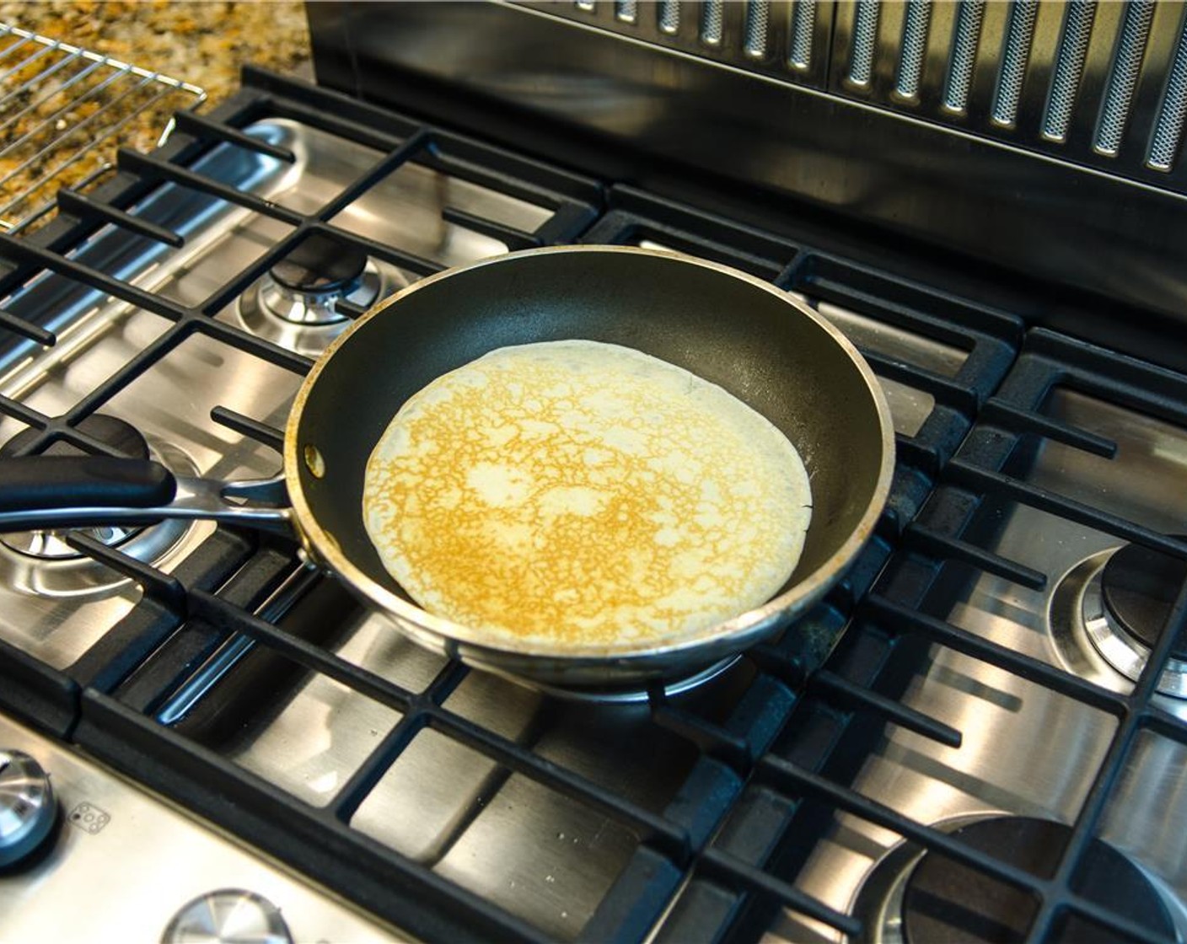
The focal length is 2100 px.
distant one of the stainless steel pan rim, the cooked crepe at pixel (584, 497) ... The cooked crepe
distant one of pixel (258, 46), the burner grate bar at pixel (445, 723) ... Pixel (258, 46)
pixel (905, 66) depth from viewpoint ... 102.8 centimeters
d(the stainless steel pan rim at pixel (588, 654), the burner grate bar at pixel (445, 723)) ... 7.9 centimeters
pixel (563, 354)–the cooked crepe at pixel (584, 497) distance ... 10.0 centimeters
